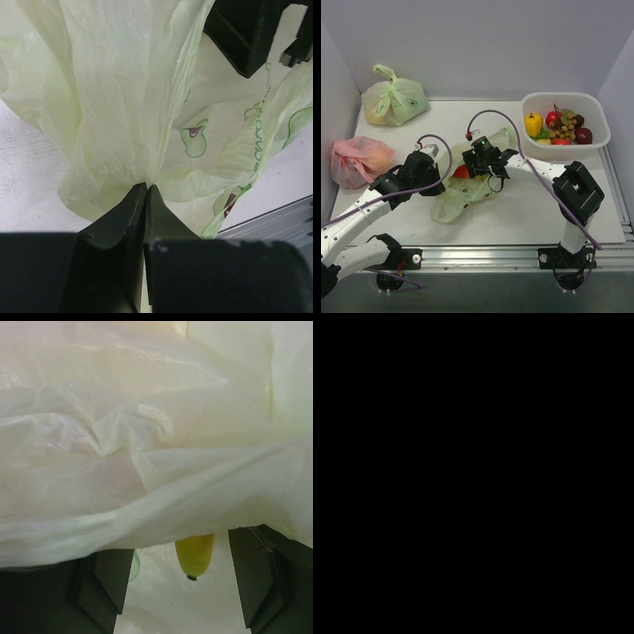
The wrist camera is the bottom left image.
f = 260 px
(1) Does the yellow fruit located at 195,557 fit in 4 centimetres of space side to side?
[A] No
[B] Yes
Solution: B
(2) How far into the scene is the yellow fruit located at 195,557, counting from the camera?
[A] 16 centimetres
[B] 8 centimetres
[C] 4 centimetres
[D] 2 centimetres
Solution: A
